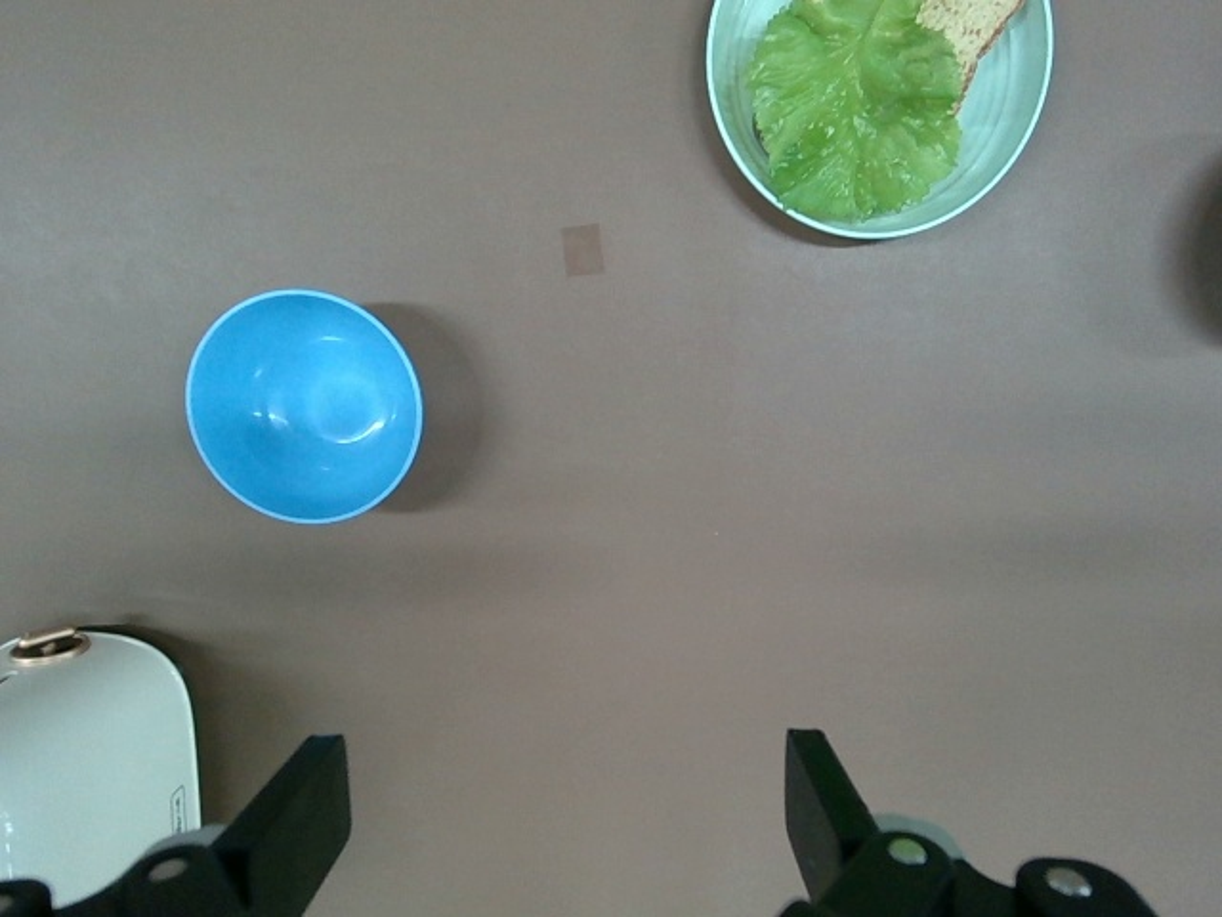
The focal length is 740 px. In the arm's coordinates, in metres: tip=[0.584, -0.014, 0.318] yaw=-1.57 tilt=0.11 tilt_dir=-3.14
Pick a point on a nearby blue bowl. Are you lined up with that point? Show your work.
Nearby blue bowl: pixel (304, 405)
Spot straight below the gripper: (601, 463)
Error right in the image: about -0.186 m
Error up in the image: about 0.042 m
Image right, in the arm's axes = (cos(yaw), sin(yaw)) = (cos(-1.57), sin(-1.57)) = (0.001, -1.000)
Image up, in the arm's axes = (-sin(yaw), cos(yaw)) = (1.000, 0.001)
Move = error right * image right + error up * image up = -0.186 * (0.001, -1.000) + 0.042 * (1.000, 0.001) = (0.042, 0.186) m
New position = tip + move = (0.584, -0.014) + (0.042, 0.186) = (0.626, 0.172) m
Length of the move = sqrt(0.042^2 + 0.186^2) = 0.191 m
Lined up (within 0.02 m)? 0.191 >= 0.02, so no
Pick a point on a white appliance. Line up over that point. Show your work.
White appliance: pixel (86, 755)
Spot straight below the gripper: (601, 463)
Error right in the image: about -0.289 m
Error up in the image: about -0.142 m
Image right, in the arm's axes = (cos(yaw), sin(yaw)) = (cos(-1.57), sin(-1.57)) = (0.001, -1.000)
Image up, in the arm's axes = (-sin(yaw), cos(yaw)) = (1.000, 0.001)
Move = error right * image right + error up * image up = -0.289 * (0.001, -1.000) + (-0.142) * (1.000, 0.001) = (-0.142, 0.289) m
New position = tip + move = (0.584, -0.014) + (-0.142, 0.289) = (0.442, 0.275) m
Length of the move = sqrt((-0.142)^2 + 0.289^2) = 0.322 m
Lined up before moving (within 0.02 m)? 0.322 >= 0.02, so no
